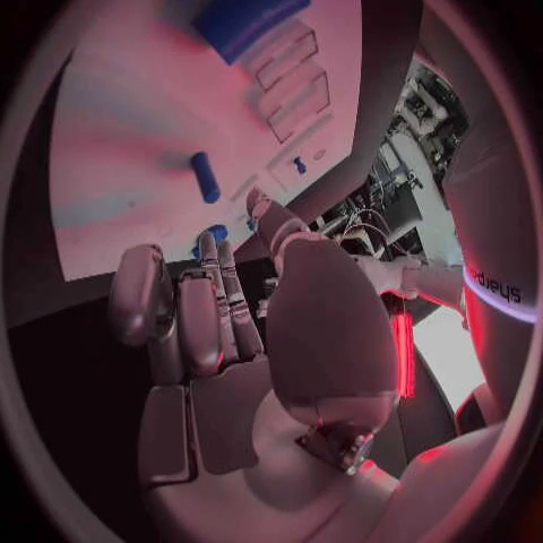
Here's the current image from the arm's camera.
From the viewpoint of this photo, the point at column 308, row 182 is 306 millimeters away.
In this image, the depth of the point at column 368, row 191 is roughly 692 millimeters.
Of the point at column 222, row 162 and the point at column 201, row 140, the camera is closer to the point at column 201, row 140.
